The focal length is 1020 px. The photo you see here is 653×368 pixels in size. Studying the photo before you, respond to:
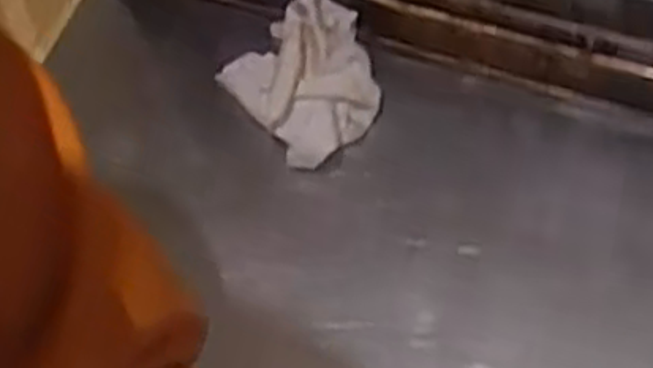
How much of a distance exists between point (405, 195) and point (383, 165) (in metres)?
0.028

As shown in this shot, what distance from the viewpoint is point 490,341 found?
56.7cm

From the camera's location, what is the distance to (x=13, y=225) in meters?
0.369

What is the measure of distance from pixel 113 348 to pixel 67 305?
0.026 metres

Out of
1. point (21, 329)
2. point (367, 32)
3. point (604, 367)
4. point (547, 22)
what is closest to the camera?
point (21, 329)

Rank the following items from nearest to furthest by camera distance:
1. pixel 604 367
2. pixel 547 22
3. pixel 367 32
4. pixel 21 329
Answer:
pixel 21 329, pixel 604 367, pixel 547 22, pixel 367 32

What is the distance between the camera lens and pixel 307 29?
665 millimetres

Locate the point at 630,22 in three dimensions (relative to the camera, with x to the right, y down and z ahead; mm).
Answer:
(170, -90, 571)

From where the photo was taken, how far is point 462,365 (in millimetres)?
564

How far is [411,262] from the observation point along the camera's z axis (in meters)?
0.606

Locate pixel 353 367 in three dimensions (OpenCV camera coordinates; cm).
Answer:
(1.5, 10.4, 57.5)

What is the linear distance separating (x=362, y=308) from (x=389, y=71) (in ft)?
0.615

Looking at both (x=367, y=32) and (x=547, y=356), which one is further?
(x=367, y=32)

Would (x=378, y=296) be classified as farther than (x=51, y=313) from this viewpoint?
Yes

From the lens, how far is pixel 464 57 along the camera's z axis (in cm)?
66.4

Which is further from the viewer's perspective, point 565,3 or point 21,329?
point 565,3

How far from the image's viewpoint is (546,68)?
639 millimetres

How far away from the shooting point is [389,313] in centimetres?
58.8

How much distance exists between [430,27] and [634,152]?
15.5cm

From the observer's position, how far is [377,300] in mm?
596

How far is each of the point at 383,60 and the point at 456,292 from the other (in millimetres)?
189

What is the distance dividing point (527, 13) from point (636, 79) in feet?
0.254

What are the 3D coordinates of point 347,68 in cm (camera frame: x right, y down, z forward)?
(1.3, -7.4, 65.7)
